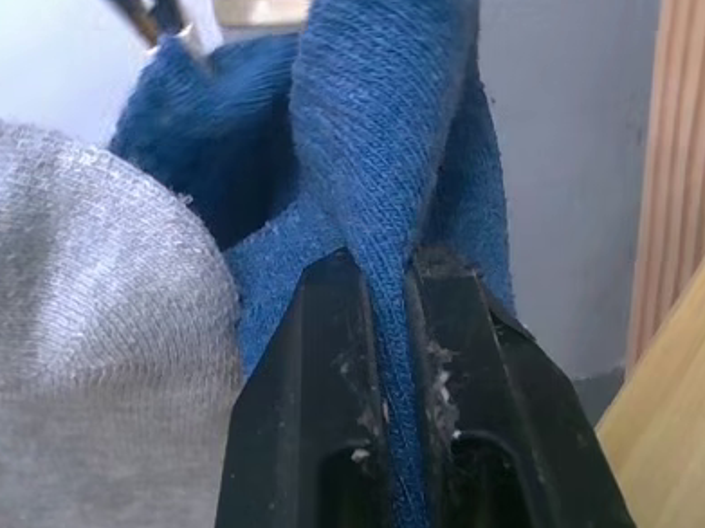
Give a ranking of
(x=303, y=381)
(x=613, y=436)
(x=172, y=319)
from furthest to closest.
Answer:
(x=613, y=436), (x=172, y=319), (x=303, y=381)

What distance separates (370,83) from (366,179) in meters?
0.012

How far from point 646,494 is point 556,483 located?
0.215 m

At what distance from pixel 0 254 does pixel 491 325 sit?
2.78 inches

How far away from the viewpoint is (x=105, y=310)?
0.332 ft

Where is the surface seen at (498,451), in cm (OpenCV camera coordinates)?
(1.3, 1.7, 6.5)

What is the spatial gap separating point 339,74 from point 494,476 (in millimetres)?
53

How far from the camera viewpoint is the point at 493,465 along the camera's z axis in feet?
0.215

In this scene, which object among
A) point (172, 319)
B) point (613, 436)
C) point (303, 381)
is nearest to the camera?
point (303, 381)

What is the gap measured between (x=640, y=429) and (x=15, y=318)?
9.23 inches

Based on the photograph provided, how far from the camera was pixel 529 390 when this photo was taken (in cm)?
7.2

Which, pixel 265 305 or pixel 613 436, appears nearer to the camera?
pixel 265 305

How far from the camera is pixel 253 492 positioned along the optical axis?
0.211 ft

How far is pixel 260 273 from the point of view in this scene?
103 mm

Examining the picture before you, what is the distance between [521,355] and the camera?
0.077 meters

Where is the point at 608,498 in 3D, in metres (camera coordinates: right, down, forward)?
(0.022, 0.020, 0.062)

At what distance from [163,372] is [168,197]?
2.5 cm

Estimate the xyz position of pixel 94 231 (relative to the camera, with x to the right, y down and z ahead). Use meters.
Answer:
(-0.038, -0.005, 0.103)

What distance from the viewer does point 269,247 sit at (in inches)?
4.05

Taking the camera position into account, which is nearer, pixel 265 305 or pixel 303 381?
pixel 303 381

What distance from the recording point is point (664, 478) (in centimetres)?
25.5

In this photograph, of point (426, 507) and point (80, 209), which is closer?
point (426, 507)

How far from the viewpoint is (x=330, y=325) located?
3.12 inches
